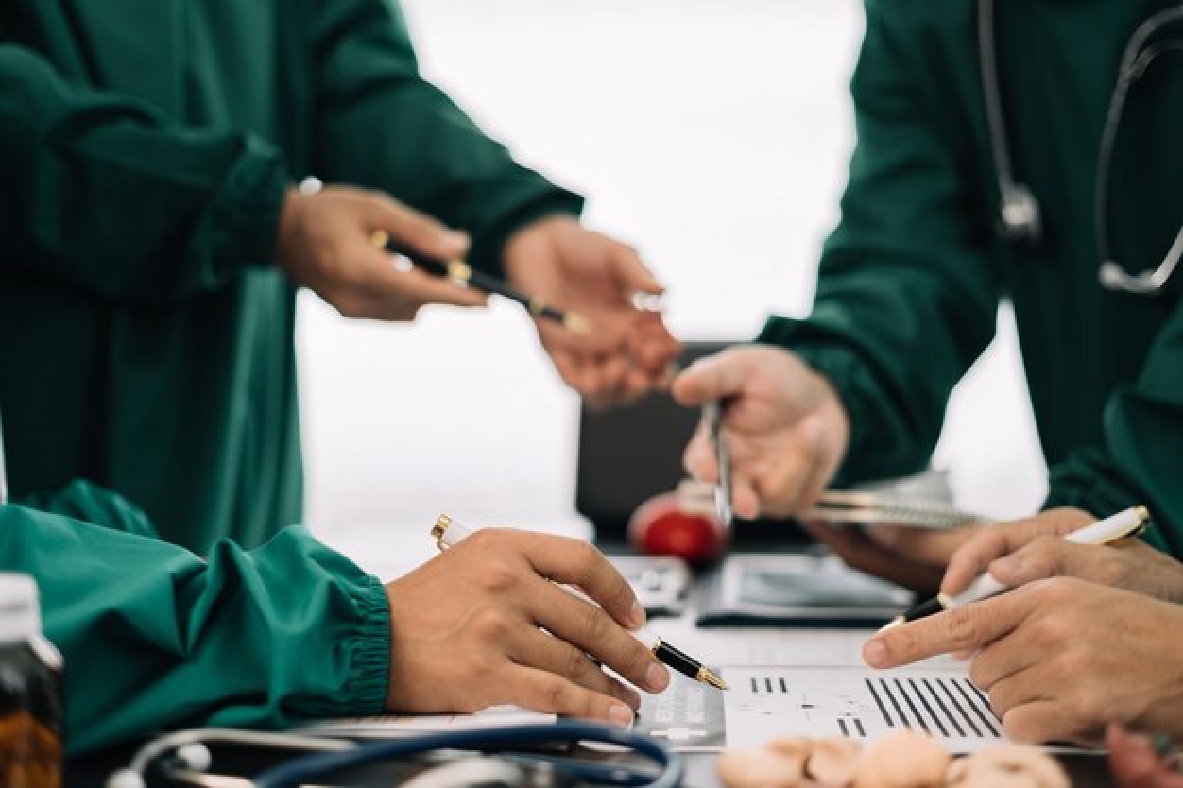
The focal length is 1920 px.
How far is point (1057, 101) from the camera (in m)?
1.136
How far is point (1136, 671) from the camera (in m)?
0.753
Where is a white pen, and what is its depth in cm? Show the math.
Position in the image: (643, 635)
Edges: (435, 522), (726, 685)
Size in the image = √((726 - 435)² + (685 - 522)²) = 334 px
Physical size ≈ 13.6 cm
Depth = focal length × physical size / size in the image = 1920 × 13.6 / 334 = 78.2 cm
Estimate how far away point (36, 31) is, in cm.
102.6
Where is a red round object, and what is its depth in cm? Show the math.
Position in the image: (675, 530)
Edges: (632, 518), (726, 545)
Size in the image = √((726 - 632)² + (545 - 518)²) = 98 px
Physical size ≈ 6.4 cm
Depth = focal length × physical size / size in the image = 1920 × 6.4 / 98 = 125.4 cm
